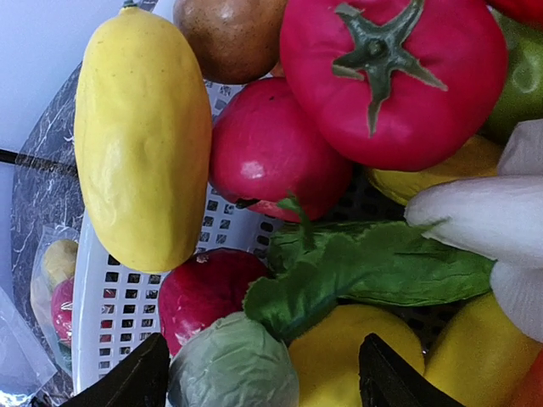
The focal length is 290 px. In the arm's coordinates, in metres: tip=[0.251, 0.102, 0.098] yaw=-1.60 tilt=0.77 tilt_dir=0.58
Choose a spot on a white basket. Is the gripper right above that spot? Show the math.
White basket: pixel (110, 314)
Going straight down, the gripper lands at: (264, 351)
Error right in the image ≈ -0.108 m
Error up in the image ≈ -0.005 m (measured in the arm's xy plane; from this camera angle, the point appears above the landing spot)
Image right, in the arm's axes = (cos(yaw), sin(yaw)) = (cos(-1.60), sin(-1.60)) = (-0.029, -1.000)
Image up, in the arm's axes = (-sin(yaw), cos(yaw)) = (1.000, -0.029)
Move = error right × image right + error up × image up = -0.108 × (-0.029, -1.000) + (-0.005) × (1.000, -0.029) = (-0.002, 0.108) m
Target = tip + move = (0.251, 0.102) + (-0.002, 0.108) = (0.249, 0.210) m
Distance to move = √((-0.002)² + 0.108²) = 0.108 m
Lined up (within 0.02 m)? 0.108 ≥ 0.02, so no
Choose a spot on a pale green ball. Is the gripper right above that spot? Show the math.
Pale green ball: pixel (233, 369)
Going straight down, the gripper lands at: (264, 351)
Error right in the image ≈ 0.001 m
Error up in the image ≈ 0.001 m
Image right, in the arm's axes = (cos(yaw), sin(yaw)) = (cos(-1.60), sin(-1.60)) = (-0.029, -1.000)
Image up, in the arm's axes = (-sin(yaw), cos(yaw)) = (1.000, -0.029)
Move = error right × image right + error up × image up = 0.001 × (-0.029, -1.000) + 0.001 × (1.000, -0.029) = (0.001, -0.001) m
Target = tip + move = (0.251, 0.102) + (0.001, -0.001) = (0.252, 0.101) m
Distance to move = √(0.001² + (-0.001)²) = 0.001 m
Lined up (within 0.02 m)? 0.001 < 0.02, so yes
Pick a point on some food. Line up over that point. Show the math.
Food: pixel (394, 76)
Going straight down, the gripper lands at: (264, 351)
Error right in the image ≈ 0.050 m
Error up in the image ≈ 0.080 m
Image right, in the arm's axes = (cos(yaw), sin(yaw)) = (cos(-1.60), sin(-1.60)) = (-0.029, -1.000)
Image up, in the arm's axes = (-sin(yaw), cos(yaw)) = (1.000, -0.029)
Move = error right × image right + error up × image up = 0.050 × (-0.029, -1.000) + 0.080 × (1.000, -0.029) = (0.079, -0.052) m
Target = tip + move = (0.251, 0.102) + (0.079, -0.052) = (0.330, 0.050) m
Distance to move = √(0.079² + (-0.052)²) = 0.095 m
Lined up to begin with (within 0.02 m)? 0.095 ≥ 0.02, so no
